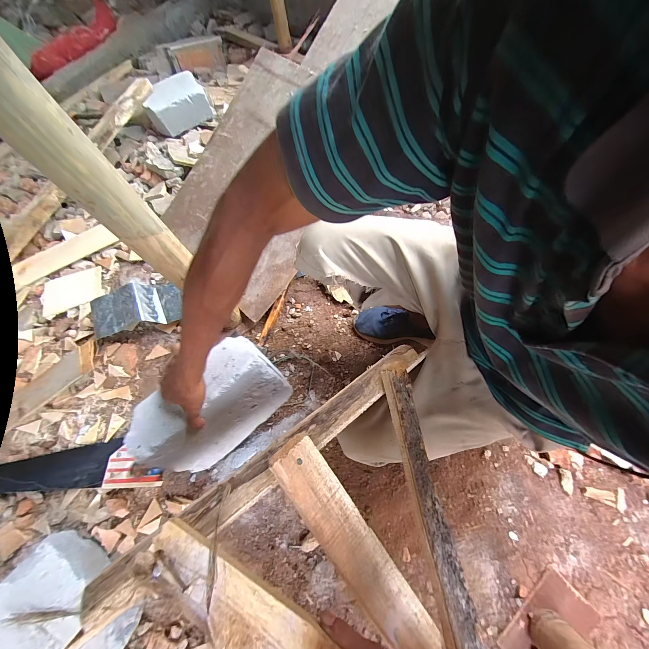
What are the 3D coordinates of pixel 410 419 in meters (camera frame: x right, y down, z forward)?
(0.133, 0.147, 0.425)

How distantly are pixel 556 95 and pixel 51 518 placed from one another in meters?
1.007

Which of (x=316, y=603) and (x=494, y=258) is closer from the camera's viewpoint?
(x=494, y=258)

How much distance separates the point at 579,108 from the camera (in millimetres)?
120

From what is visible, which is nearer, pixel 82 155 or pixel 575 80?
pixel 575 80

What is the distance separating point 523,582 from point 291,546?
0.492 meters

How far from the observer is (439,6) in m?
0.128

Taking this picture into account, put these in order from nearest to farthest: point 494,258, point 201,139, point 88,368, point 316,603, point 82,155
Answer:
point 494,258 → point 82,155 → point 316,603 → point 88,368 → point 201,139

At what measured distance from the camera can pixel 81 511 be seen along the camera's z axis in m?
0.608

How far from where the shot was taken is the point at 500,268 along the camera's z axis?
0.199 m

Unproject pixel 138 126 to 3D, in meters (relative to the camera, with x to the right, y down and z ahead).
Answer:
(-0.728, -0.779, 1.080)

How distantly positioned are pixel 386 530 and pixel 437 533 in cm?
26.7

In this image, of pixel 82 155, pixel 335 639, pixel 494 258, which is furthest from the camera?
pixel 82 155

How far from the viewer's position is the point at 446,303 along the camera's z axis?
1.551ft

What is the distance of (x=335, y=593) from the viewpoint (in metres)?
0.585

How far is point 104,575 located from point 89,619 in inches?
1.27

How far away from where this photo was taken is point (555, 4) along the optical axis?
10.6cm

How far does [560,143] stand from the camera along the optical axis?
12.9 cm

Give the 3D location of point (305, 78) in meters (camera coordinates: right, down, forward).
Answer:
(-0.051, -0.652, 0.729)

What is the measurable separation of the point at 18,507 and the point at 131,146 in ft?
4.057

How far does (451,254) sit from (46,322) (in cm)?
106.3

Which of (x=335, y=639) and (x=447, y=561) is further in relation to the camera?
(x=447, y=561)

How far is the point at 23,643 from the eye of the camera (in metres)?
0.474
